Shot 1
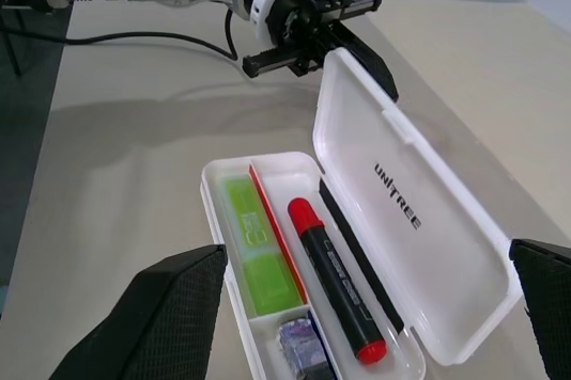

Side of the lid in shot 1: right.
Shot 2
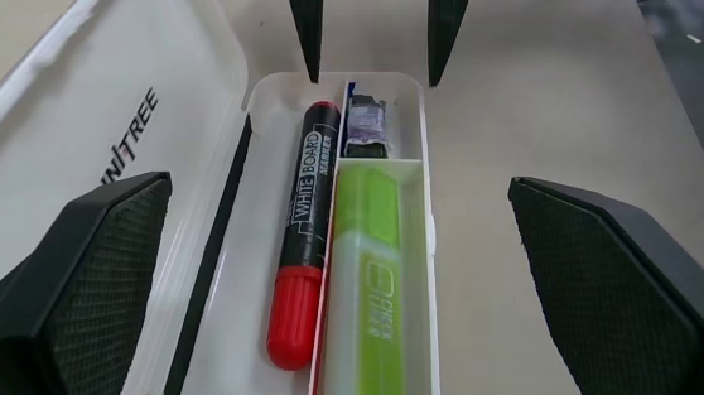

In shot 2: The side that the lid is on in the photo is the left.
